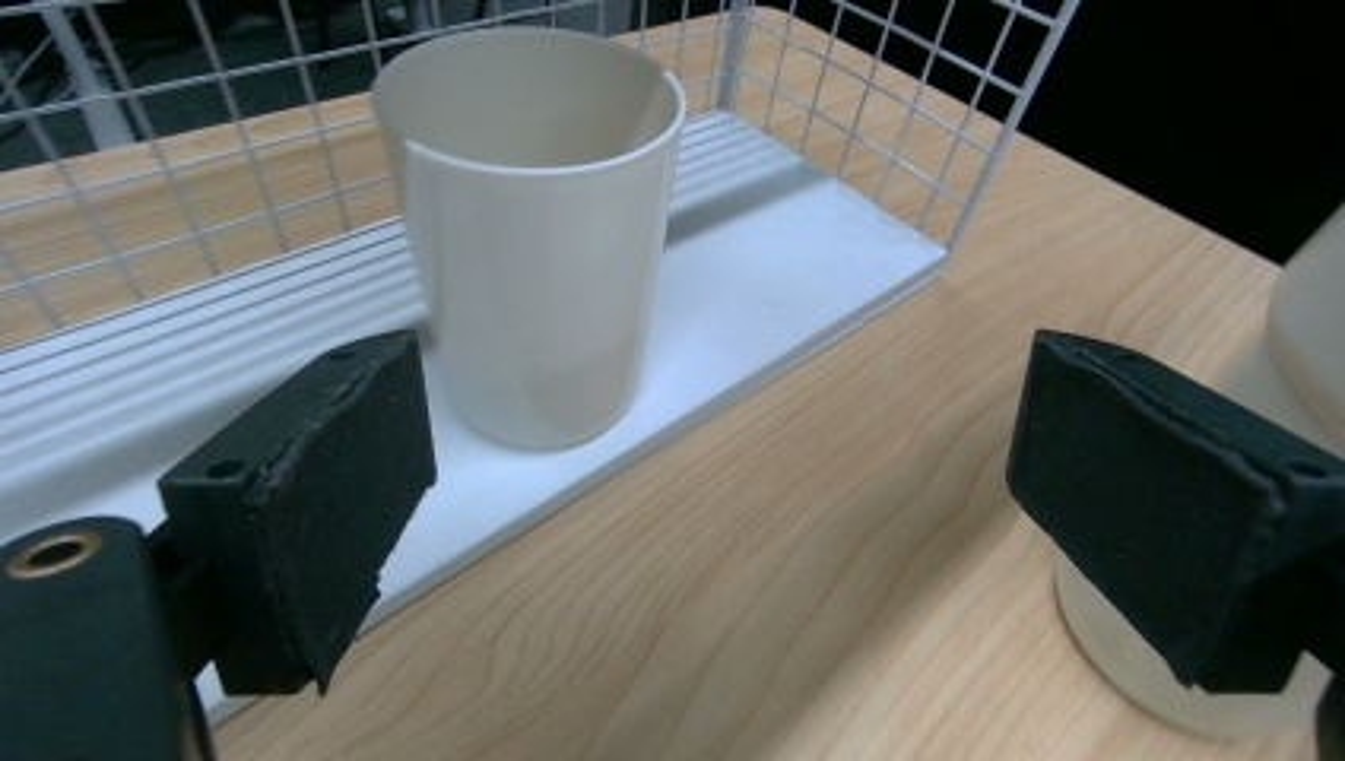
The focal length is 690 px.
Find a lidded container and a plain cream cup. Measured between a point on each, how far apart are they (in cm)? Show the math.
Lidded container: pixel (1314, 334), depth ~ 13.5 cm
Plain cream cup: pixel (531, 239), depth ~ 15.0 cm
Difference across the image ~ 15.9 cm
Depth difference = 15.0 - 13.5 = 1.5 cm
Distance = sqrt(difference across the image**2 + depth difference**2) = sqrt(15.9**2 + 1.5**2) = 16.0 cm
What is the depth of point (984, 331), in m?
0.310
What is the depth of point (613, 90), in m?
0.188
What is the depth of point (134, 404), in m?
0.213
